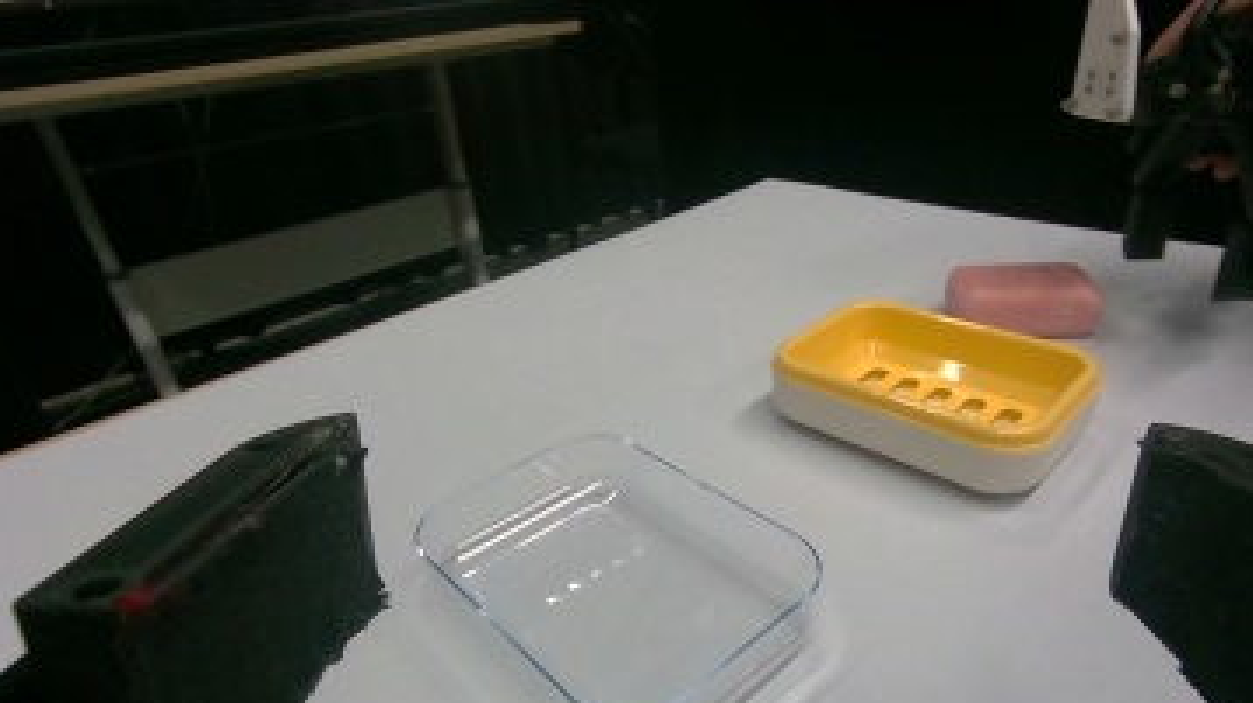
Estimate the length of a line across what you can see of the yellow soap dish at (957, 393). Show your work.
Actual size: about 12.9 cm
Edges: (779, 357), (1078, 432)
Size in the image = sqrt((1078 - 779)^2 + (432 - 357)^2) = 308 px
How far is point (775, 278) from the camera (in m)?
0.548
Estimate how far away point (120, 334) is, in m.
1.691
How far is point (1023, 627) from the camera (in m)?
0.254
